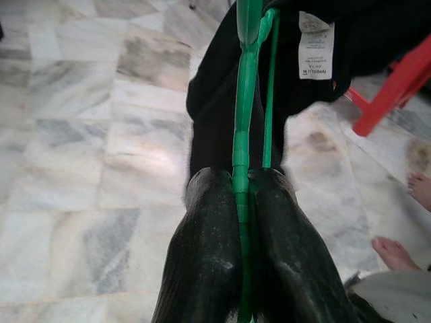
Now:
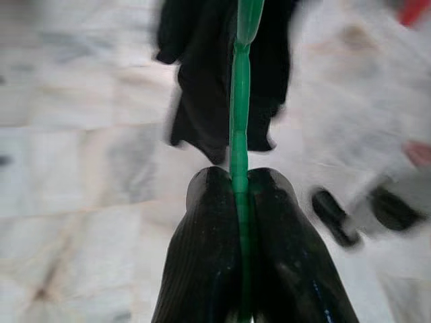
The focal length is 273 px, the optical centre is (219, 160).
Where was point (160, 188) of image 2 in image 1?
[133, 278]
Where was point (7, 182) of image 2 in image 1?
out of view
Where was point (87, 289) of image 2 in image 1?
out of view
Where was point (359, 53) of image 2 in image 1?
[325, 155]
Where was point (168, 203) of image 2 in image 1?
[139, 296]
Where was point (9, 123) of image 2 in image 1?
out of view
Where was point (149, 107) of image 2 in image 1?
[132, 193]
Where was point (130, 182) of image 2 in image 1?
[101, 270]
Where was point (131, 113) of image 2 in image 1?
[113, 198]
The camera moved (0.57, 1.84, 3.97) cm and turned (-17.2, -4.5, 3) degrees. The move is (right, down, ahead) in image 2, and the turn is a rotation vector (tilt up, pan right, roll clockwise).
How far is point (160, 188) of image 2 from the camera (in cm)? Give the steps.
Match in image 1: (133, 278)
Lens distortion: small
Without the rotation = (133, 278) rotated by (17.2, 4.5, -3) degrees = (165, 191)
Disparity in x = 165 - 160 = 5 px, too small to triangulate
Depth by eye ≈ 84.6 cm
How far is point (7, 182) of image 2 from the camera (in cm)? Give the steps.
Match in image 1: out of view, so can't triangulate
Depth by eye ≈ 84.4 cm
